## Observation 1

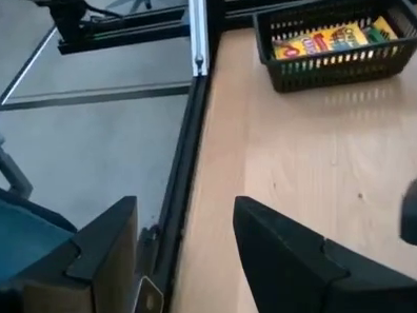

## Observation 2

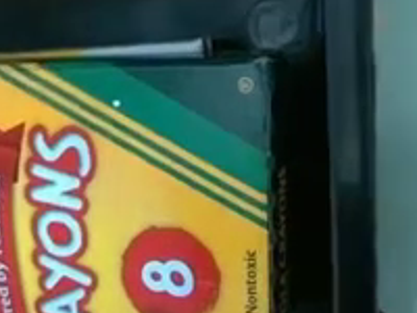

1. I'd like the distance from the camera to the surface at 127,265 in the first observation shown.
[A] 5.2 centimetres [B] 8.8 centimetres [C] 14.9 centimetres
B
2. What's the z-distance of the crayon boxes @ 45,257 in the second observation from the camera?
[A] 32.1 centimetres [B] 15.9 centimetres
B
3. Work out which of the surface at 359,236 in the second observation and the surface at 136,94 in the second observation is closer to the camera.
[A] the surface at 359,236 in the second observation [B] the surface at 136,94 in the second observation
A
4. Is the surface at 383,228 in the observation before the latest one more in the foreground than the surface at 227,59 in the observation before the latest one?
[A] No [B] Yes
B
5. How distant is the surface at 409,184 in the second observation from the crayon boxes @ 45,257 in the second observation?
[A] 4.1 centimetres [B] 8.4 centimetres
B
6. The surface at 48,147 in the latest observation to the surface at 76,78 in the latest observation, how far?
1.7 centimetres
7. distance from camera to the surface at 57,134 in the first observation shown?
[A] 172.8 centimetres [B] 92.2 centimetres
A
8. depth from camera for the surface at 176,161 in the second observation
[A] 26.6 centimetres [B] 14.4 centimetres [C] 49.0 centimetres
B
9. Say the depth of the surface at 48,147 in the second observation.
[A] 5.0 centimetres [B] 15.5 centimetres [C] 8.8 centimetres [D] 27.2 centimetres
B
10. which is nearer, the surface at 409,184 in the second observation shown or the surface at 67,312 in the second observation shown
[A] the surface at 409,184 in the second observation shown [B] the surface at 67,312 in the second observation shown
A
